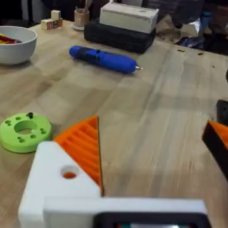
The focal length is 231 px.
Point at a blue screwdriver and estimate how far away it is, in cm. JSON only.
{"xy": [103, 60], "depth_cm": 64.8}
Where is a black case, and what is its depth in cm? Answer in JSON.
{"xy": [118, 35], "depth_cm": 78.1}
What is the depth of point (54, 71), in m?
0.620
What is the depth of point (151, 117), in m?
0.493
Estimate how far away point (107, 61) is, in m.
0.643
